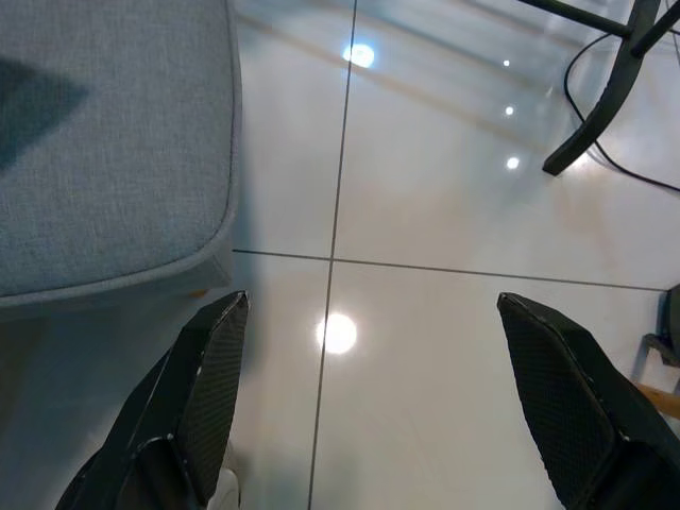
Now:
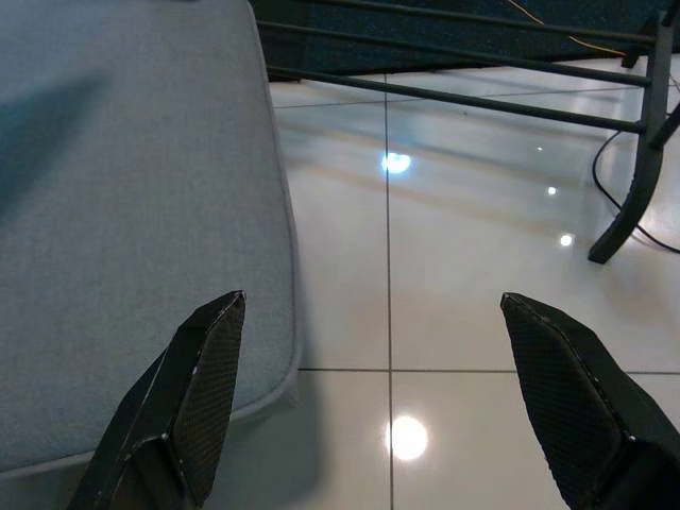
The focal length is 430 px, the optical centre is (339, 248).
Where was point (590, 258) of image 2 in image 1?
[544, 169]
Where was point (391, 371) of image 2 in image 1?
[333, 260]
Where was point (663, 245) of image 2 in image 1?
[613, 164]
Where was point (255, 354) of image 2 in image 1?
[179, 206]
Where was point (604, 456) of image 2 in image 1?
on the gripper
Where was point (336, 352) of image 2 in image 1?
[276, 236]
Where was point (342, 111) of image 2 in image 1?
out of view
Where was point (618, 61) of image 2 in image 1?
out of view
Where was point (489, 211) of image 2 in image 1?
[453, 108]
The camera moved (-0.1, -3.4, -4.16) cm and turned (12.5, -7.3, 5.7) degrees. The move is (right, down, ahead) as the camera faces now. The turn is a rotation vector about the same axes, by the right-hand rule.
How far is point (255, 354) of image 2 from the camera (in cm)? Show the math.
Same point in image 1: (179, 206)
Lens distortion: small
Without the rotation = (179, 206) rotated by (-12.5, 7.3, -5.7) degrees = (240, 313)
Parallax in y = 313 - 354 = -41 px
Pixels from centre = 313 - 248 = 65 px
Depth = (focal length × move down - pixels from centre × move ahead) / parallax = (430 × (-3.4) - 65 × (-4.16)) / (-41) = (-1462 - (-270.4)) / (-41) = -1191.6 / (-41) = 29.1 cm
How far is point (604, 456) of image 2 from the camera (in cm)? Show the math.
Same point in image 1: it moves with the camera, so can't triangulate
Depth by eye ≈ 7.0 cm
